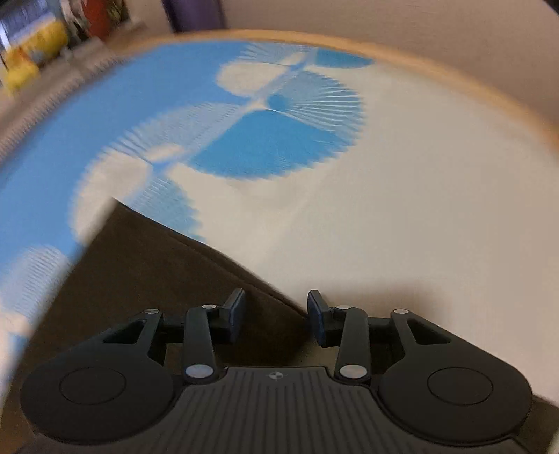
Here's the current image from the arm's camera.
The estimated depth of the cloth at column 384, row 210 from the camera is 20.3 cm.
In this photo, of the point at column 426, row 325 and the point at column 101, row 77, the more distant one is the point at column 101, row 77.
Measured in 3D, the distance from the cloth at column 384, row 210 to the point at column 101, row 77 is 91.2 cm.
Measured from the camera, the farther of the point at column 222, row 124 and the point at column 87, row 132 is the point at column 87, row 132.
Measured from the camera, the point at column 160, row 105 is 36.0 cm away.
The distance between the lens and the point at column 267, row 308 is 14.3 cm.
